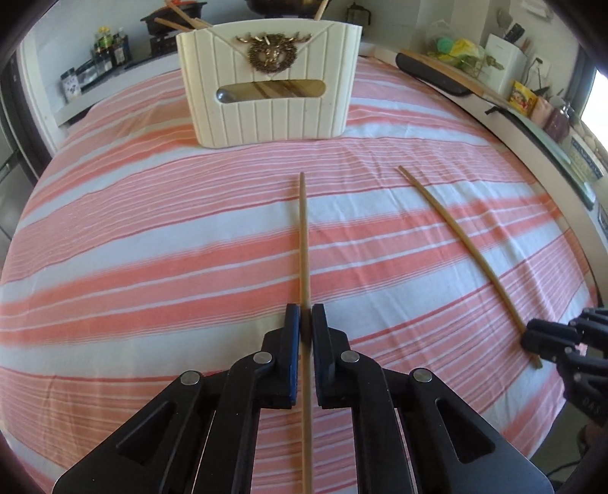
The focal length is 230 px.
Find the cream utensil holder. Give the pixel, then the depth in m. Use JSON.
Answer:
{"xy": [266, 110], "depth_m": 0.185}

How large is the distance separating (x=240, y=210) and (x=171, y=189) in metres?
0.071

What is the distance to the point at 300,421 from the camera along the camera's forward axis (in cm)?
9.7

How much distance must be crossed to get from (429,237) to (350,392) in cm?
14.0

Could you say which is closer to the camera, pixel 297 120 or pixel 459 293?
pixel 459 293

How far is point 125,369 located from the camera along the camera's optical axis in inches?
3.90

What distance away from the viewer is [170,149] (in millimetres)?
207

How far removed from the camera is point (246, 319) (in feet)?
0.412

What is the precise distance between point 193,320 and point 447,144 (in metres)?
0.342

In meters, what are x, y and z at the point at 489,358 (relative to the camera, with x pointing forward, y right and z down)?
(0.112, 0.131, 0.075)

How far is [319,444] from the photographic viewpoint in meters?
0.090

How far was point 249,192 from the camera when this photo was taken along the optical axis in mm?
176

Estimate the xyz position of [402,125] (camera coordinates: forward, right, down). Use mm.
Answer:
(258, 132, -165)

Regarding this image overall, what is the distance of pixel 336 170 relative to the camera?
19.7 cm

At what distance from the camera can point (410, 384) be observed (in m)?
0.065

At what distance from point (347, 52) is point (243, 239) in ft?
0.584

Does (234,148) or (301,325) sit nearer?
(301,325)

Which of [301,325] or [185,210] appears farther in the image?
[185,210]
